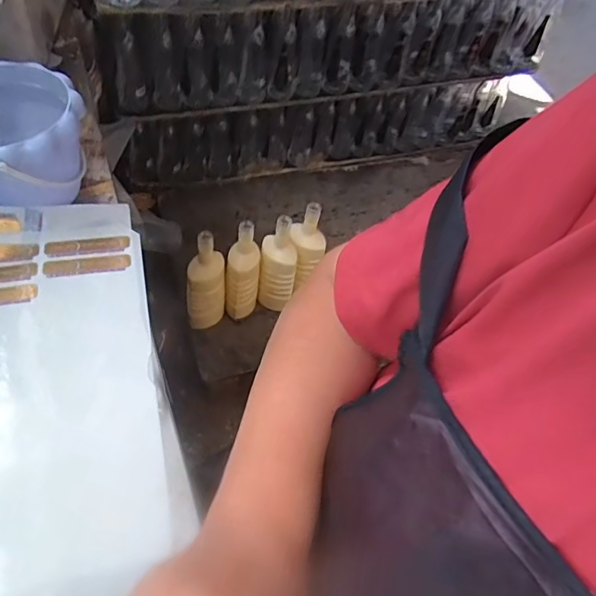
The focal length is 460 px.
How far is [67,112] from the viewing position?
1.505ft

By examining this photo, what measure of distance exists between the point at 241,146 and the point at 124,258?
3.155 feet

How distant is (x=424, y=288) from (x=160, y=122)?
114.3 centimetres

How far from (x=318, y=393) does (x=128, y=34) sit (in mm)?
1033

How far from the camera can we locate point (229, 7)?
40.07 inches

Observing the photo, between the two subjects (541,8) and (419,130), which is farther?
(419,130)

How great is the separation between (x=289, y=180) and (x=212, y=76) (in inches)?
15.29

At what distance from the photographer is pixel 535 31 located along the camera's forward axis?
1457mm

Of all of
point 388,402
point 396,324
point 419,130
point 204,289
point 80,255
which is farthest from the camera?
point 419,130

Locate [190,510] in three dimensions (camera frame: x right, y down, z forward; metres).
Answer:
(-0.087, 0.173, 0.350)

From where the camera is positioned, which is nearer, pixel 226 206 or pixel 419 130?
pixel 226 206

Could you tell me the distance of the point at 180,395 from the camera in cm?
103.9

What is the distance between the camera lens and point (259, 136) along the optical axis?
137.3 cm

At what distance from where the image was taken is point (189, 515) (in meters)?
0.349

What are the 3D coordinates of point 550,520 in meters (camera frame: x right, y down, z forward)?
(0.096, 0.086, 0.180)

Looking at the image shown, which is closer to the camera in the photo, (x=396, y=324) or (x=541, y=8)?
(x=396, y=324)

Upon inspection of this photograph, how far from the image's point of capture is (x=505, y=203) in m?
0.218

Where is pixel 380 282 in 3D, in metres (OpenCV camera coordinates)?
(0.047, -0.007, 0.282)

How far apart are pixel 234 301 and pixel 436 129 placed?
1026mm

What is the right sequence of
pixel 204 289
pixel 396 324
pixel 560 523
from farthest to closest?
pixel 204 289, pixel 396 324, pixel 560 523

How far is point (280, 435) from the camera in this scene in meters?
0.291

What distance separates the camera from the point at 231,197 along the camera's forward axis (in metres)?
1.344

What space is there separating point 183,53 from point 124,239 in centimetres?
74.8
